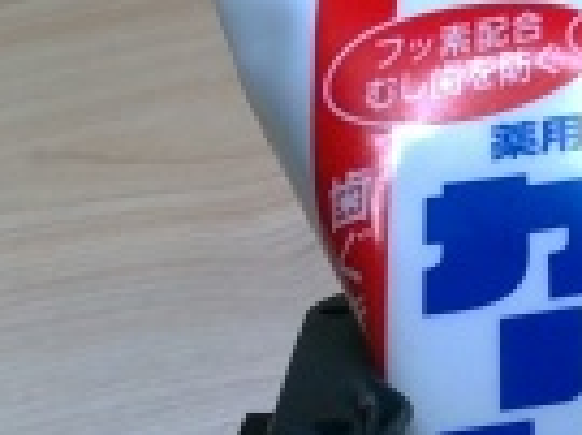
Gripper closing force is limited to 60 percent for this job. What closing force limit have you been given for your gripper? 60 percent
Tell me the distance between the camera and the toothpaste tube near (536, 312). Roughly 3.1 in from the viewpoint.
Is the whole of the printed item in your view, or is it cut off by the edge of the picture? It is cut off by the edge of the picture.
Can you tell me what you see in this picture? A white toothpaste tube with red and blue Japanese printing is seen close up, with a black part at its lower edge and a pale wood-grain surface behind it.
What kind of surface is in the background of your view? A light wood-grain surface
